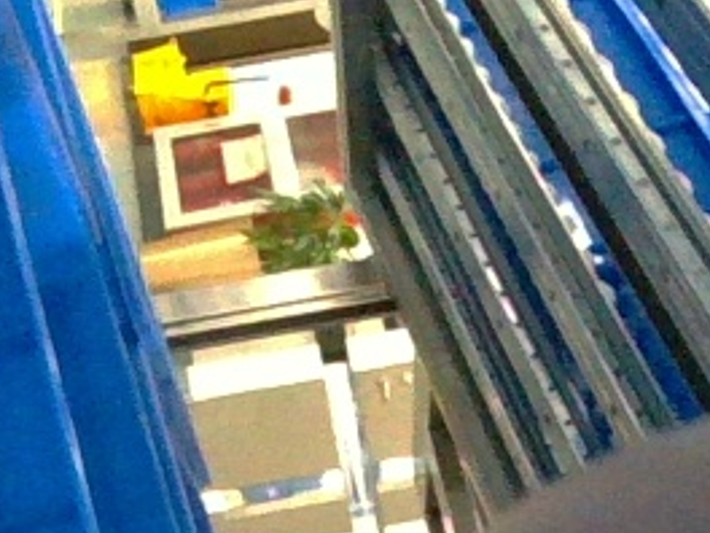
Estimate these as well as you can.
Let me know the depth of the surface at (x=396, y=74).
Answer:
Close to 121.9 centimeters.
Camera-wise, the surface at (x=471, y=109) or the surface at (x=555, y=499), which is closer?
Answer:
Looks like the surface at (x=555, y=499).
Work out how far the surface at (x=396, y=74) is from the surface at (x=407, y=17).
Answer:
Somewhere around 8.1 centimeters.
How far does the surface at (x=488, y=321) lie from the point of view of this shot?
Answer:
Roughly 109.2 centimeters from the viewpoint.
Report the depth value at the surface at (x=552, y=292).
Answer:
Depth: 89.5 centimeters.
